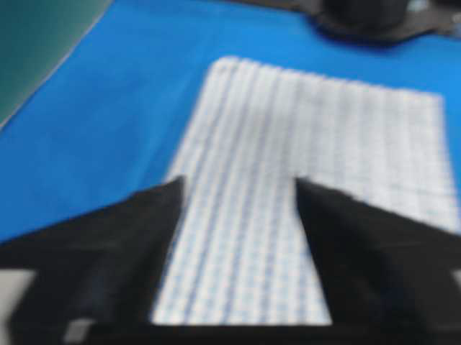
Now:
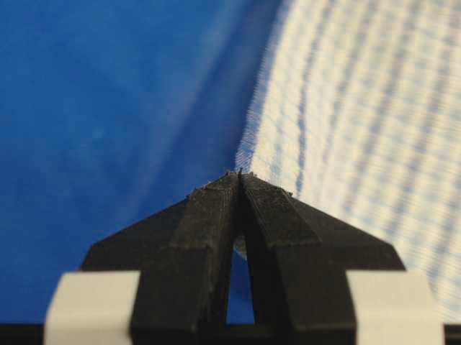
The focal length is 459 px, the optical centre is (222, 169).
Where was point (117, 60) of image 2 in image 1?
[74, 185]
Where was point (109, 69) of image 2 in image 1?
[70, 190]
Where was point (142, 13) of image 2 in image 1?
[91, 157]
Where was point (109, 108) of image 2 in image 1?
[69, 213]
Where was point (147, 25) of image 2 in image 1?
[94, 163]
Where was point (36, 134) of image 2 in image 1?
[20, 231]
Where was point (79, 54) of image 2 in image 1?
[49, 183]
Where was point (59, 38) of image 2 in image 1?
[36, 175]
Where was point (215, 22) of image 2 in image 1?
[139, 159]
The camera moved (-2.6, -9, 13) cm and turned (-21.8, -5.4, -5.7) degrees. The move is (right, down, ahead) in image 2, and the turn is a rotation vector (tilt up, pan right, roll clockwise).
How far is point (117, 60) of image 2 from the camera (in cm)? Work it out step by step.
Match in image 1: (74, 185)
Lens distortion: small
Without the rotation = (74, 185) rotated by (21.8, 5.4, 5.7) degrees = (121, -8)
Disparity in y = -8 - 60 = -68 px
Pixels from centre = -8 - 169 = -177 px
Depth = (focal length · move down - pixels from centre · move ahead) / disparity = (459 · (-9) - (-177) · 13) / (-68) = (-4131 - (-2301)) / (-68) = -1830 / (-68) = 26.9 cm
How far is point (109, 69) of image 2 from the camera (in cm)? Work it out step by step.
Match in image 1: (70, 190)
Lens distortion: small
Without the rotation = (70, 190) rotated by (21.8, 5.4, 5.7) degrees = (117, -3)
Disparity in y = -3 - 69 = -72 px
Pixels from centre = -3 - 169 = -172 px
Depth = (focal length · move down - pixels from centre · move ahead) / disparity = (459 · (-9) - (-172) · 13) / (-72) = (-4131 - (-2236)) / (-72) = -1895 / (-72) = 26.3 cm
